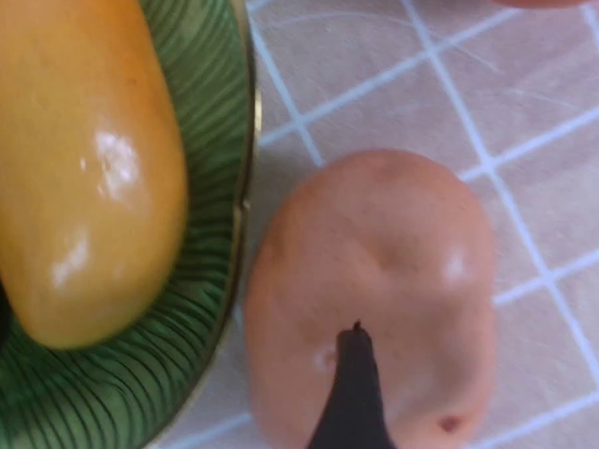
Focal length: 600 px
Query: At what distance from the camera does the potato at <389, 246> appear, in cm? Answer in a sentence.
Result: In camera coordinates, the potato at <389, 246> has a depth of 14.8 centimetres.
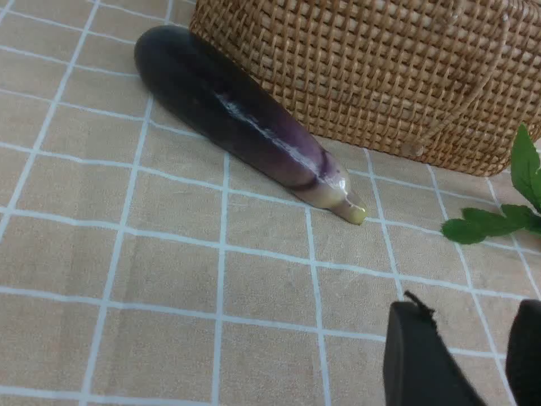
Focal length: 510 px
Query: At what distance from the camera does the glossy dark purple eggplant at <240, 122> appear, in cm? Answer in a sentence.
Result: In camera coordinates, the glossy dark purple eggplant at <240, 122> has a depth of 27.8 centimetres.
